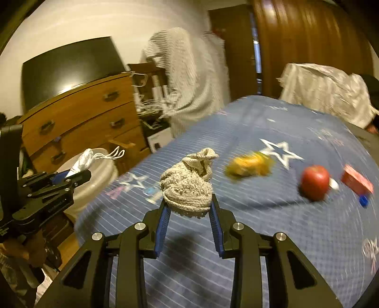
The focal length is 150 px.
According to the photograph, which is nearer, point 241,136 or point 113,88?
point 241,136

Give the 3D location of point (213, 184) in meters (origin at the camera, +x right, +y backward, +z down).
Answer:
(0.049, -0.289, 0.045)

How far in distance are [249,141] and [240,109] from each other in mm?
384

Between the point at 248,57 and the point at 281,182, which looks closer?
the point at 281,182

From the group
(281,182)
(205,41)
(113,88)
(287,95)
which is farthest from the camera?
(205,41)

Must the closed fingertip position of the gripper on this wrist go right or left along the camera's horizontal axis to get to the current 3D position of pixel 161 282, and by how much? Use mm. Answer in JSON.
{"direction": "left", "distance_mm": 36}

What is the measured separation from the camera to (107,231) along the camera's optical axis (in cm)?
19.9

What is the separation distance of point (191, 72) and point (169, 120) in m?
0.548

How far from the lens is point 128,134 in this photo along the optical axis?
944 millimetres

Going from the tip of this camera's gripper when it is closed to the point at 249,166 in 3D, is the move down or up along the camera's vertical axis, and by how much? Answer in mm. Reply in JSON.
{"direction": "up", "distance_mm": 27}

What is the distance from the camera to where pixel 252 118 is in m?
0.589

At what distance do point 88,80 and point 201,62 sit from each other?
3.868 ft

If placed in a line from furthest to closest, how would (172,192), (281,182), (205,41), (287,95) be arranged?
(205,41)
(287,95)
(281,182)
(172,192)

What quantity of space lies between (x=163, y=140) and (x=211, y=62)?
4.143 feet

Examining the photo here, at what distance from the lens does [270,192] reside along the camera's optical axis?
9.70 inches

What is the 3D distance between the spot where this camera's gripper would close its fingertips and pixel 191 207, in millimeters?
28

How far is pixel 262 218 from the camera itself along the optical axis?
0.203 m

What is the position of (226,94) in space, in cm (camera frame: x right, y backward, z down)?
(58.8, -206.0, -104.8)

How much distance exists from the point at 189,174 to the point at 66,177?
0.157 m

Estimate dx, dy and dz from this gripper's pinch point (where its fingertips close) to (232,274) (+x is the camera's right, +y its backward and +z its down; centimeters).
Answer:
(5.3, -0.7, 10.6)

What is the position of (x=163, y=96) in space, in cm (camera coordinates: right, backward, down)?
(-25.4, -131.4, -63.8)

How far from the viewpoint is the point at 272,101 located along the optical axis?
875 millimetres

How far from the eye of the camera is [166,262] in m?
0.161

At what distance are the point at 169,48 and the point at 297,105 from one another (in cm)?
130.3

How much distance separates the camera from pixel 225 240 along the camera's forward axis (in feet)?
0.229

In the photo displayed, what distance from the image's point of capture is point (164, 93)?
1.250m

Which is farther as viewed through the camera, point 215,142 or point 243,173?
point 215,142
